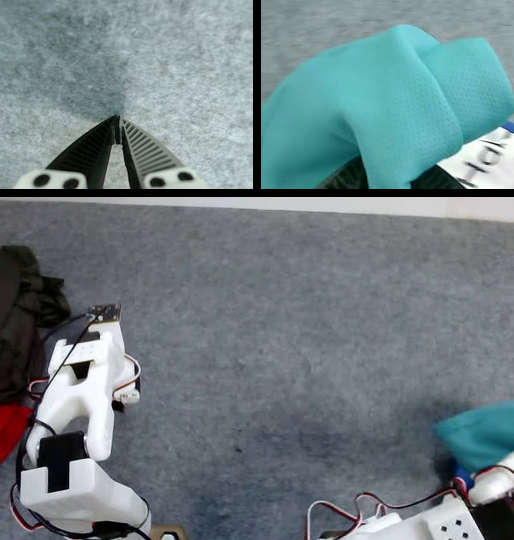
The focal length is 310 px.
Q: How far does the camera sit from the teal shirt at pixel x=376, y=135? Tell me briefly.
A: Looks like 11.5 cm.
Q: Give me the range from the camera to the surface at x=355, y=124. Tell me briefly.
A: Estimated at 11.9 cm.
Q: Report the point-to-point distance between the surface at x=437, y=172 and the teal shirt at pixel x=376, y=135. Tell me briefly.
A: Around 2.7 cm, point to point.
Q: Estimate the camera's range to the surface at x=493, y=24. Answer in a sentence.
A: It's roughly 37.3 cm from the lens.
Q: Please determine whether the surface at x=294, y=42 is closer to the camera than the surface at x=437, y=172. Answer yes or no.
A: No.
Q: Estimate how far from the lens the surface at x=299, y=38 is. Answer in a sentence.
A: Its depth is about 34.1 cm.
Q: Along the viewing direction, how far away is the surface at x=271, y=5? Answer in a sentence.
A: I'd say 36.1 cm.
